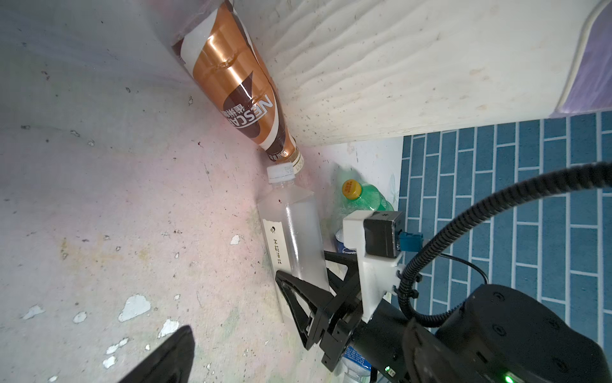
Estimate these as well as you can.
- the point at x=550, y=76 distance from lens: 128 millimetres
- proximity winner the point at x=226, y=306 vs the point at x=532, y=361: the point at x=532, y=361
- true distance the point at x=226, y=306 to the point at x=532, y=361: 238 millimetres
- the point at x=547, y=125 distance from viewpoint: 516 millimetres
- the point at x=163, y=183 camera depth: 189 millimetres
